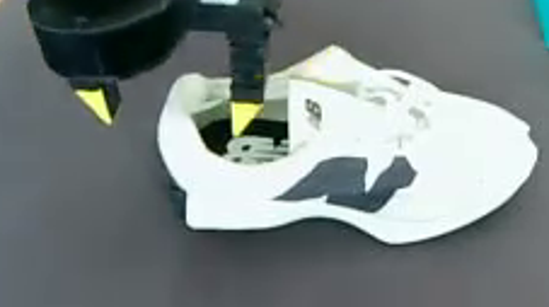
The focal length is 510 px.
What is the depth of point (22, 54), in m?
0.474
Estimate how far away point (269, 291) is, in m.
0.379
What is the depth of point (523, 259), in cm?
39.2
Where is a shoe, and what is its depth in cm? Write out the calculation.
Position in the image: (395, 158)
Edges: (341, 220), (353, 58)
Size in pixels = sqrt((353 - 341)**2 + (220 - 58)**2) = 162 px
True size ~ 11.8 cm
Distance from the camera = focal length * true size / size in pixels = 510 * 11.8 / 162 = 37.1 cm
